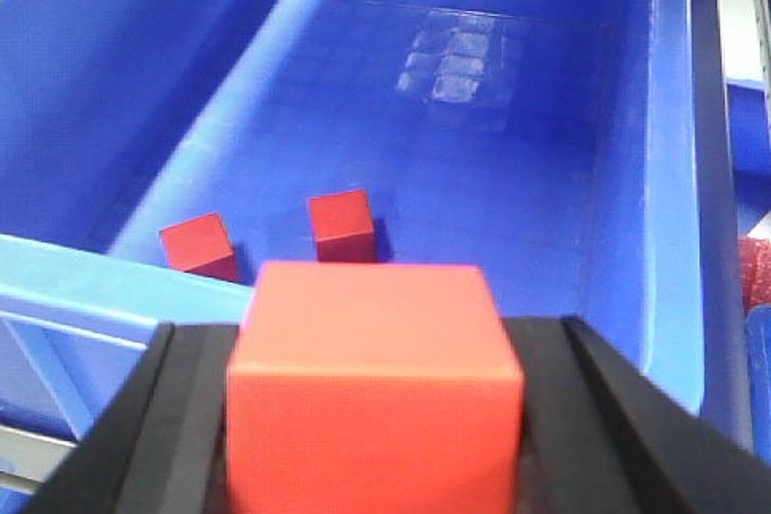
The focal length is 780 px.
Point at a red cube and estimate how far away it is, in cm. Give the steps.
Pixel: (375, 424)
Edges: (226, 412), (522, 412)
Size in the image = 522 - 226 = 296 px
Actual size ≈ 3.3 cm
Depth = focal length × actual size / size in the image = 780 × 3.3 / 296 = 8.7 cm
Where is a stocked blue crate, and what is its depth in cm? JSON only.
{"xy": [18, 256], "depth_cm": 26.9}
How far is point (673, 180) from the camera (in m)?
0.289
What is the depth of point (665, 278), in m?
0.253
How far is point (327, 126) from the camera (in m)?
0.578
